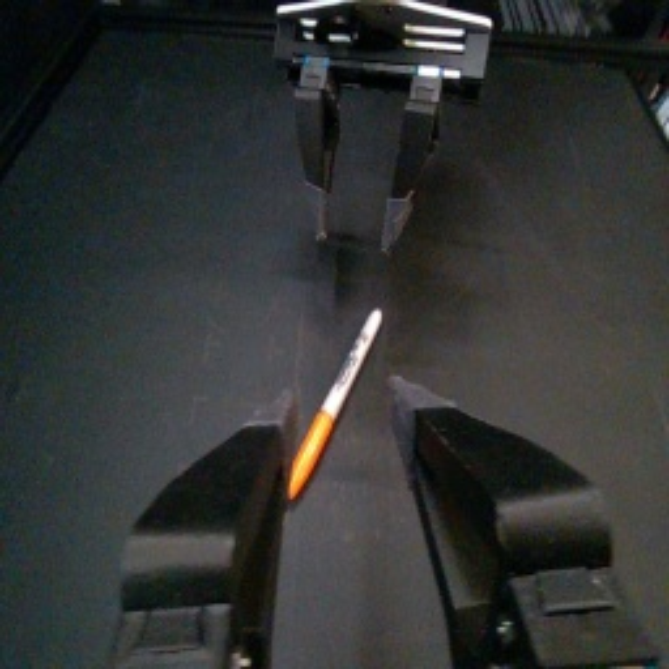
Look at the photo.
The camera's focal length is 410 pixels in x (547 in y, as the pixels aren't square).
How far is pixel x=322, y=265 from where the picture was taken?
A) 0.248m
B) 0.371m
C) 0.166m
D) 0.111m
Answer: B
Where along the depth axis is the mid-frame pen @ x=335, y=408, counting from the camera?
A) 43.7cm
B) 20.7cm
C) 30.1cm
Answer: C
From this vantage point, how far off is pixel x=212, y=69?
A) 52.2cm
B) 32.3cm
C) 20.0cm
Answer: A
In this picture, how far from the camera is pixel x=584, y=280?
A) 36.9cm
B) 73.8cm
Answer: A
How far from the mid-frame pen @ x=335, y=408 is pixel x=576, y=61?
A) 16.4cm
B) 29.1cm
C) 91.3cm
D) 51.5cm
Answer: D
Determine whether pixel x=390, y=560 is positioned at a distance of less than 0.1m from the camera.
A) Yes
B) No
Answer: B
